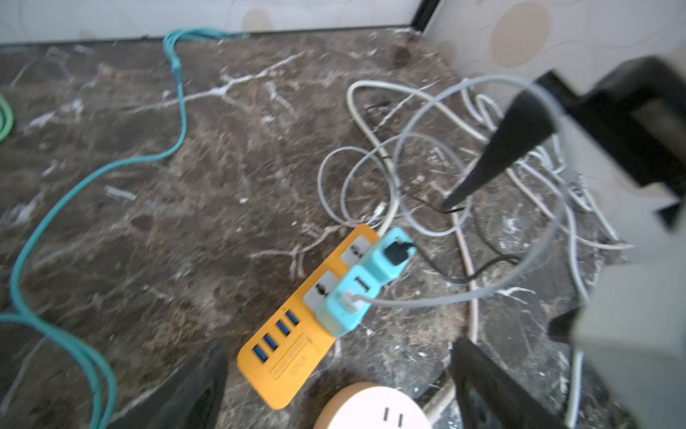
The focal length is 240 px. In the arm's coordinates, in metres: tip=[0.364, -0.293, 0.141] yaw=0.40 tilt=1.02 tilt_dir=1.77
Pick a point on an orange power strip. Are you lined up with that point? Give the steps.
Orange power strip: at (287, 347)
Where the gripper would land, going straight down: (295, 358)
Gap right in the image ≈ -0.007 m
Gap up in the image ≈ 0.006 m
Image right, in the arm's axes = (cos(yaw), sin(yaw)) = (cos(0.40), sin(0.40)) = (0.921, 0.389)
Image up, in the arm's axes = (-sin(yaw), cos(yaw)) = (-0.389, 0.921)
Move = gap right × image right + gap up × image up = -0.007 × (0.921, 0.389) + 0.006 × (-0.389, 0.921) = (-0.009, 0.003) m
New position = tip + move = (0.364, -0.293) + (-0.009, 0.003) = (0.355, -0.290) m
Distance to move = √((-0.009)² + 0.003²) = 0.009 m
Lined up (within 0.02 m)? 0.009 < 0.02, so yes
